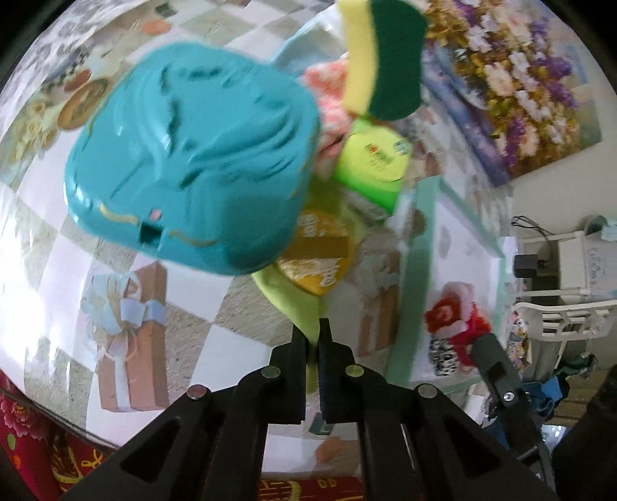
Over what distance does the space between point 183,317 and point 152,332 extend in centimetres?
1.9

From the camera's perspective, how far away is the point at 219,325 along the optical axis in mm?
118

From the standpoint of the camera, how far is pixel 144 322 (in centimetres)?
9.7

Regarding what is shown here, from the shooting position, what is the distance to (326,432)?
144 mm

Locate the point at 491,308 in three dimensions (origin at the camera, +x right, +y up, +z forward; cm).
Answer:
(31.2, -7.3, 30.8)

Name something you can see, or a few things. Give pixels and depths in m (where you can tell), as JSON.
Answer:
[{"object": "teal box", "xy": [197, 162]}, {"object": "lime green cloth", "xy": [297, 305], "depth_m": 0.103}, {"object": "gold round tin", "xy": [316, 253]}]

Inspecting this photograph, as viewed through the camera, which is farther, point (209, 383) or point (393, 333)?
point (393, 333)

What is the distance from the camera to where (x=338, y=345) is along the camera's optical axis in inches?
3.74

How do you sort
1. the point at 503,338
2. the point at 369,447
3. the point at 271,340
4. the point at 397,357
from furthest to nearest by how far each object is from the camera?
the point at 503,338 > the point at 397,357 > the point at 271,340 > the point at 369,447

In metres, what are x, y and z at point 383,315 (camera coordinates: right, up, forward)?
(0.058, -0.038, 0.171)

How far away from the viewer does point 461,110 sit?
0.979 feet

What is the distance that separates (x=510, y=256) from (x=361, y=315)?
1.509 feet

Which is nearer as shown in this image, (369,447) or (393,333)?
(369,447)

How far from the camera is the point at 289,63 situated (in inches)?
4.91

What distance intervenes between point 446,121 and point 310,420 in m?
0.439

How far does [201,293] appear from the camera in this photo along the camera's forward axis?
11.4 centimetres

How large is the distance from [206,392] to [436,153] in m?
0.327

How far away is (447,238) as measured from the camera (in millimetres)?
234
